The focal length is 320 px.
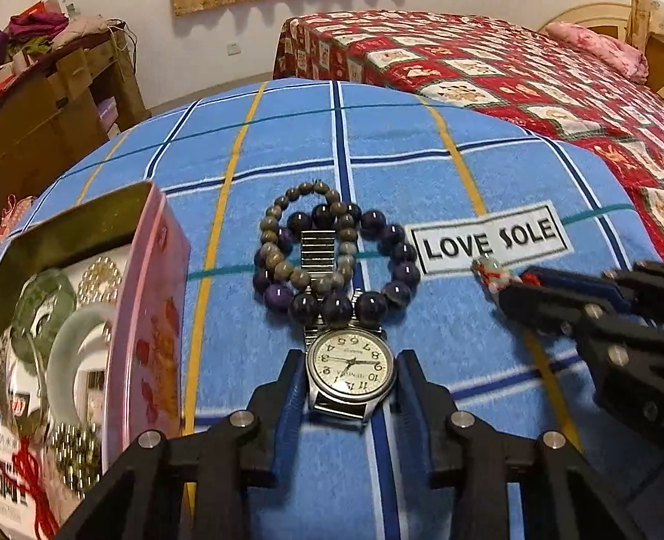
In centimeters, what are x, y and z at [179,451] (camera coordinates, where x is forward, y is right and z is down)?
(6.6, -4.1, 4.7)

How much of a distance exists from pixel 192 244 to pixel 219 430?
13.0 cm

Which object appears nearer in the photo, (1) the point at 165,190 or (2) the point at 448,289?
(2) the point at 448,289

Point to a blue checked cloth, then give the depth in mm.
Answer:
(397, 171), 193 mm

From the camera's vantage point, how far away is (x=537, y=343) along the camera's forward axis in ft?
0.392

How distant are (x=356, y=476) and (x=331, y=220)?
0.389ft

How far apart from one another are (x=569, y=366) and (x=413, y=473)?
0.279 ft

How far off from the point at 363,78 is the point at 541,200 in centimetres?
48.4

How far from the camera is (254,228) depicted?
17.6 centimetres

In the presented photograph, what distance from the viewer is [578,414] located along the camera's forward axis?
9.3cm

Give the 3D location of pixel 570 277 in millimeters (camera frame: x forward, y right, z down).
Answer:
(112, 107, 3)

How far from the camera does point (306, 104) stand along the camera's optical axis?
25.8 cm

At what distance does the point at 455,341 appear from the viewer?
128mm

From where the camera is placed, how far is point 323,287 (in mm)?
128

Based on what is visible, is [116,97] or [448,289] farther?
[116,97]

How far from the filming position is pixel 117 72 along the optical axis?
1.143 m

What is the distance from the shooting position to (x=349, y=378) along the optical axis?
0.359 ft

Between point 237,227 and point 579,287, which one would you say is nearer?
point 579,287
